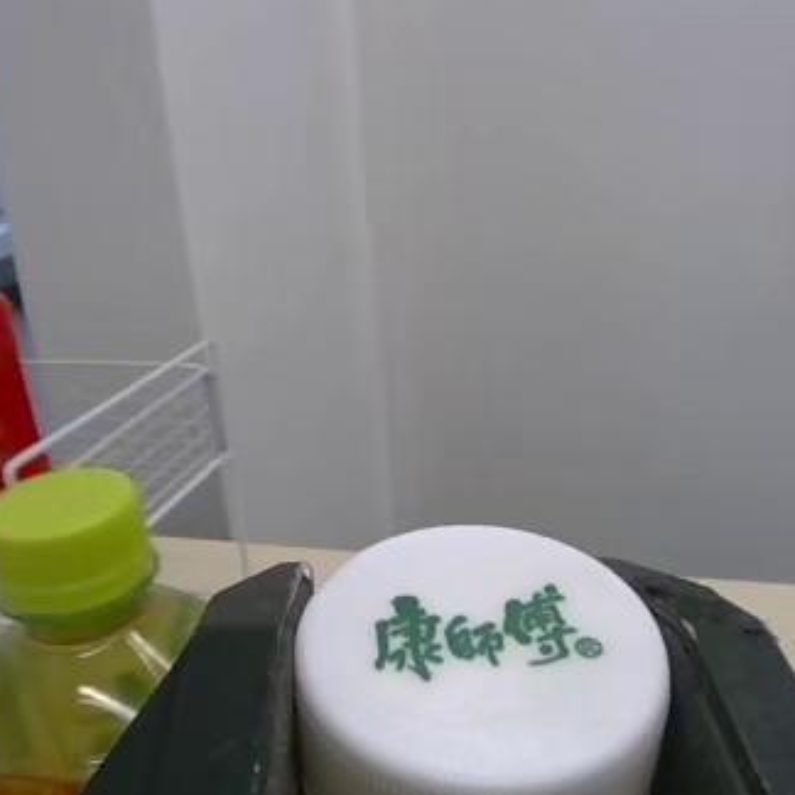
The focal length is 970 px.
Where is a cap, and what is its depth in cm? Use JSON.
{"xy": [482, 671], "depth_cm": 7.7}
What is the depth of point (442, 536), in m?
0.093
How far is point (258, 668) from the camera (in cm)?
7.5
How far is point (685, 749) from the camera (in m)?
0.073
